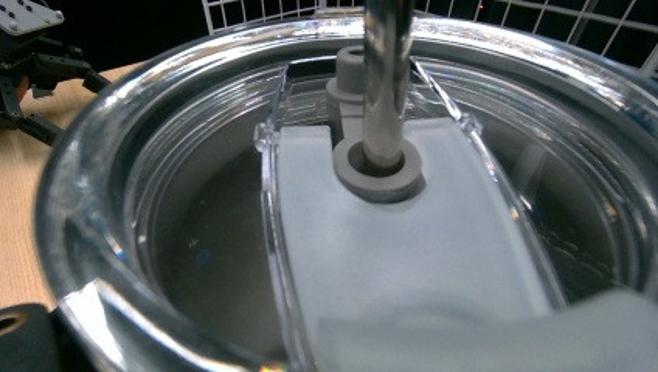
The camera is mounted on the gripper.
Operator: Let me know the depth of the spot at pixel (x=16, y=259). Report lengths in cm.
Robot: Roughly 24.8 cm.
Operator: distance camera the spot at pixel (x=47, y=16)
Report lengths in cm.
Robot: 32.5 cm, roughly.
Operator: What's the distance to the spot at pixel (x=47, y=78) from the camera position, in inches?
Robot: It's 14.8 in away.
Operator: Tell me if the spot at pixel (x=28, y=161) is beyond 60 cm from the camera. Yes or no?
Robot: No.
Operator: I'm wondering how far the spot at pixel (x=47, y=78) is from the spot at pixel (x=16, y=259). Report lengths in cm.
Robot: Close to 23.4 cm.
